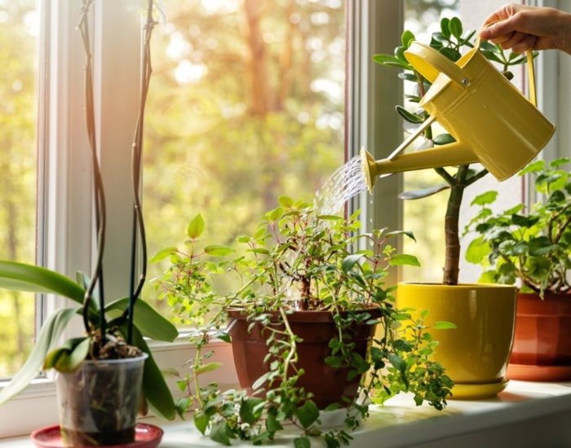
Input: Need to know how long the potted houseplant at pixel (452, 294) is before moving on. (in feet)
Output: 1.8 ft.
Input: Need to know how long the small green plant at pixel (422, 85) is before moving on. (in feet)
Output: 1.3 ft.
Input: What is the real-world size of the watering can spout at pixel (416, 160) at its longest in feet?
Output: 0.5 ft.
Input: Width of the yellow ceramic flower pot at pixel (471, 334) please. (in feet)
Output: 0.6 ft.
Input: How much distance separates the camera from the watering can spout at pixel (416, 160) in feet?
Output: 4.8 ft.
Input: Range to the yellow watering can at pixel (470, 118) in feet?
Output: 4.8 ft.
